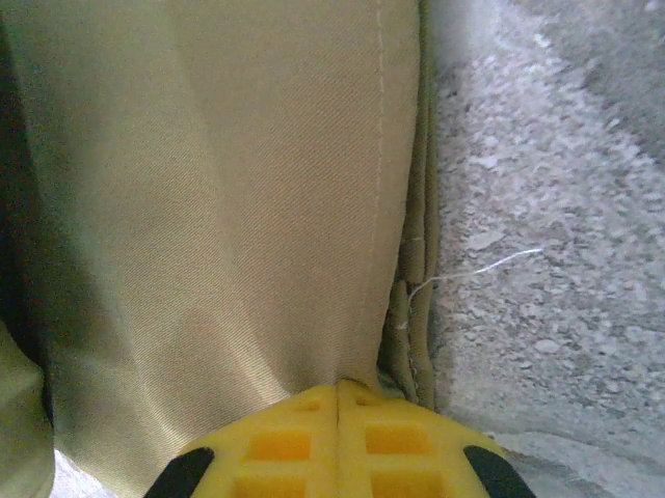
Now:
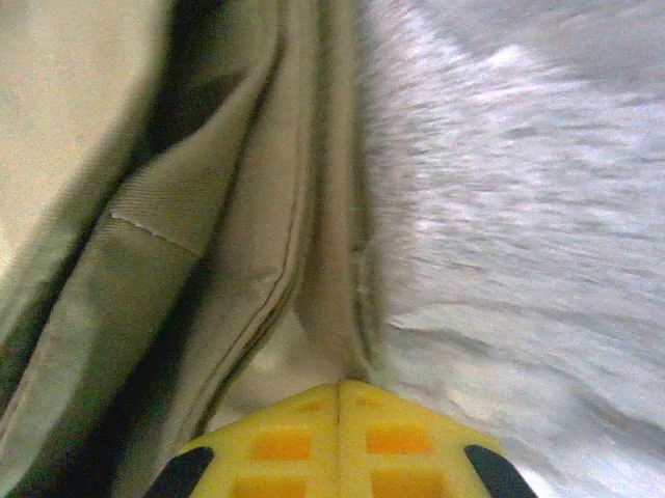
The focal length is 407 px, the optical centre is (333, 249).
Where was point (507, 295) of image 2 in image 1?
[651, 450]
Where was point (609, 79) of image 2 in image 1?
out of view
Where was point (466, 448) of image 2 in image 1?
on the gripper
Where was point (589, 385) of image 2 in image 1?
out of view
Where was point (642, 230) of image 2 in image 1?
out of view
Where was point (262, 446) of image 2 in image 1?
on the gripper
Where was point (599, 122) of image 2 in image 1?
out of view
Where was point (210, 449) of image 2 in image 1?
on the gripper
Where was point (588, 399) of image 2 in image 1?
out of view
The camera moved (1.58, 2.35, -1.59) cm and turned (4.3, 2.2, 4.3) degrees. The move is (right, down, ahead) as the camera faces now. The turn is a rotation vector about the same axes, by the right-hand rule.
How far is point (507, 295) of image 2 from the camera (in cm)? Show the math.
In image 1: (651, 450)
Lens distortion: small
Without the rotation = (651, 450) rotated by (-4.3, -2.2, -4.3) degrees = (653, 458)
Shift in y = 458 - 295 = 163 px
Pixels from centre = 458 - 249 = 209 px
Depth = (focal length * move down - pixels from centre * move ahead) / shift = (407 * 2.35 - 209 * (-1.59)) / 163 = (956.45 - (-332.31)) / 163 = 1288.76 / 163 = 7.9 cm
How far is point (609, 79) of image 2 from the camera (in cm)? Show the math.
In image 1: out of view, so can't triangulate
Depth by eye: about 6.2 cm
